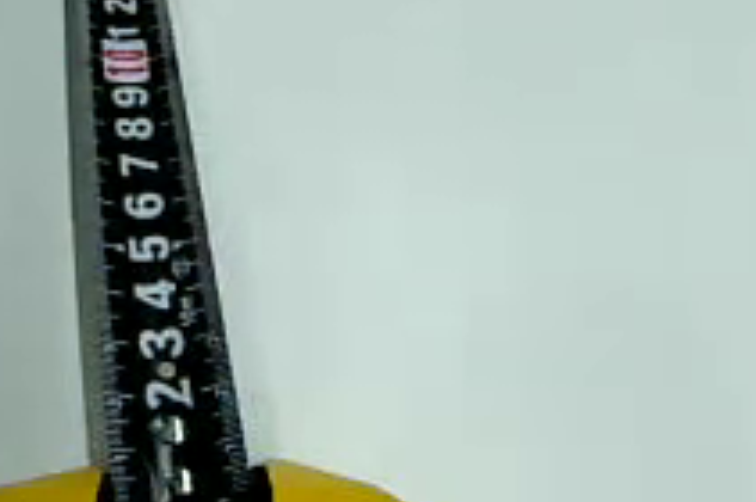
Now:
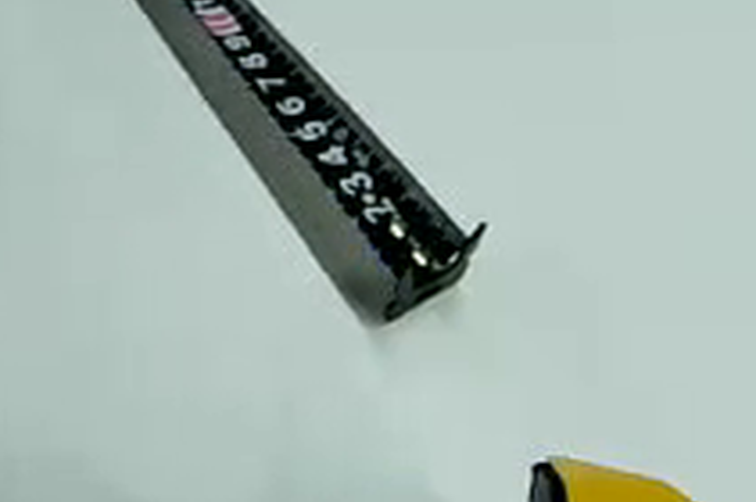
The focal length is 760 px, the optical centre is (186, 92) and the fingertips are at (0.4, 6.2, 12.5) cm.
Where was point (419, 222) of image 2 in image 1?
[207, 435]
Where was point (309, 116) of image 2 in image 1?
[158, 227]
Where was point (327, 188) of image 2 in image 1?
[120, 338]
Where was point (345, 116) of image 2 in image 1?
[198, 245]
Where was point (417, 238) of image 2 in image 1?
[195, 456]
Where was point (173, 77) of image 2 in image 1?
[59, 112]
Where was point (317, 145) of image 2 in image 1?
[144, 271]
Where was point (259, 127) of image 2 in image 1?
[90, 223]
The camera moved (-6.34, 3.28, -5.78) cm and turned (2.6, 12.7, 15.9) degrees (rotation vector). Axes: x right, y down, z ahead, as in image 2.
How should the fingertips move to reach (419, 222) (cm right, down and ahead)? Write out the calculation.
Match in image 1: (207, 435)
Lens distortion: large, but it mostly cancels out here
Corrected for the turn = (207, 435) rotated by (-2.6, -12.7, -15.9) degrees = (139, 483)
Shift in x = 139 - 419 = -280 px
Pixels from centre = 139 - 186 = -47 px
Depth = (focal length * move right - pixels from centre * move ahead) / shift = (760 * (-6.34) - (-47) * (-5.78)) / (-280) = (-4818.4 - 271.66) / (-280) = -5090.06 / (-280) = 18.2 cm
Right of the camera ~ 5.8 cm
Down from the camera ~ 3.2 cm
From the fingertips = (right, down, depth) - fingertips = (5.8, 3.2, 18.2) - (0.4, 6.2, 12.5) = (5.4, -3.0, 5.7) cm
Between the fingers? no
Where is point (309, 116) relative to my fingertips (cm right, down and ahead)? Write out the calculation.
Match in image 1: (158, 227)
Lens distortion: small
Corrected for the turn = (158, 227) rotated by (-2.6, -12.7, -15.9) degrees = (31, 293)
Shift in x = 31 - 309 = -278 px
Pixels from centre = 31 - 186 = -155 px
Depth = (focal length * move right - pixels from centre * move ahead) / shift = (760 * (-6.34) - (-155) * (-5.78)) / (-278) = (-4818.4 - 895.9) / (-278) = -5714.3 / (-278) = 20.6 cm
Right of the camera = (x - centre x) * depth / focal length = (309 - 186) * 20.6 / 760 = 3.3 cm
Down from the camera = (y - centre y) * depth / focal length = (116 - 92) * 20.6 / 760 = 0.7 cm
From the fingertips = (right, down, depth) - fingertips = (3.3, 0.7, 20.6) - (0.4, 6.2, 12.5) = (2.9, -5.5, 8.1) cm
Between the fingers? no
